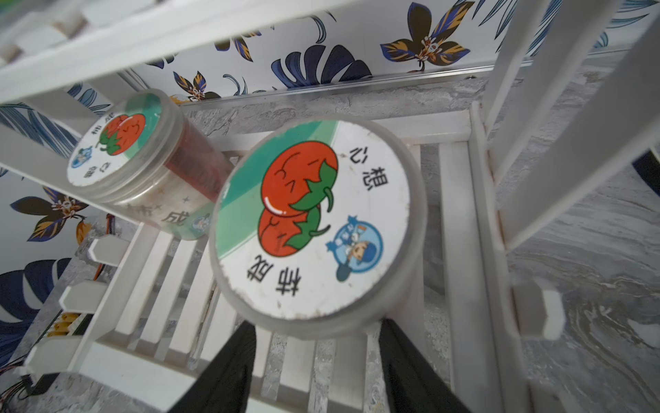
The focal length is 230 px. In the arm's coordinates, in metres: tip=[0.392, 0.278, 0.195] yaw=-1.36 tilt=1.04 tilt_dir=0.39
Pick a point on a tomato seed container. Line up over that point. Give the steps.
Tomato seed container: pixel (319, 224)
Where the gripper would land: (321, 333)
Offset right in the image ≈ 0.007 m
Offset up in the image ≈ 0.035 m
Image right, in the arm's axes = (cos(yaw), sin(yaw)) = (cos(-1.36), sin(-1.36)) = (0.209, -0.978)
Image up, in the arm's axes = (-sin(yaw), cos(yaw)) = (0.978, 0.209)
Move = offset right × image right + offset up × image up = 0.007 × (0.209, -0.978) + 0.035 × (0.978, 0.209) = (0.036, 0.000) m
New position = tip + move = (0.392, 0.278) + (0.036, 0.000) = (0.428, 0.278) m
Length of the move = √(0.036² + 0.000²) = 0.036 m
Lined up to begin with (within 0.02 m)? 0.036 ≥ 0.02, so no
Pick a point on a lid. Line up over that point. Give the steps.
Lid: pixel (134, 131)
Where the gripper would land: (321, 333)
Offset right in the image ≈ -0.115 m
Offset up in the image ≈ 0.106 m
Image right, in the arm's axes = (cos(yaw), sin(yaw)) = (cos(-1.36), sin(-1.36)) = (0.209, -0.978)
Image up, in the arm's axes = (-sin(yaw), cos(yaw)) = (0.978, 0.209)
Move = offset right × image right + offset up × image up = -0.115 × (0.209, -0.978) + 0.106 × (0.978, 0.209) = (0.080, 0.135) m
New position = tip + move = (0.392, 0.278) + (0.080, 0.135) = (0.472, 0.413) m
Length of the move = √(0.080² + 0.135²) = 0.157 m
Lined up to begin with (within 0.02 m)? 0.157 ≥ 0.02, so no
